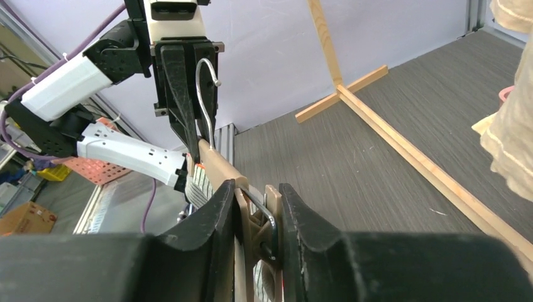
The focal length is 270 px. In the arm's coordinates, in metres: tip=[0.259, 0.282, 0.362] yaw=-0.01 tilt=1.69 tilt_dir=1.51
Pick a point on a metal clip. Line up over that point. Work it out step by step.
Metal clip: at (273, 230)
Where the gripper would land: below the picture
Error right in the picture ≈ 0.010 m
Error up in the picture ≈ -0.033 m, ignoring height (the point only appears above the landing spot because of the viewpoint)
Picture right, in the arm's axes = (cos(yaw), sin(yaw)) = (cos(-0.01), sin(-0.01)) = (1.000, -0.010)
Picture up, in the arm's axes = (-sin(yaw), cos(yaw)) = (0.010, 1.000)
Move = error right · picture right + error up · picture up = 0.010 · (1.000, -0.010) + (-0.033) · (0.010, 1.000) = (0.010, -0.033) m
Target = tip + move = (0.259, 0.282) + (0.010, -0.033) = (0.269, 0.249) m
Distance to move = √(0.010² + (-0.033)²) = 0.034 m
Lined up already (within 0.02 m)? 0.034 ≥ 0.02, so no
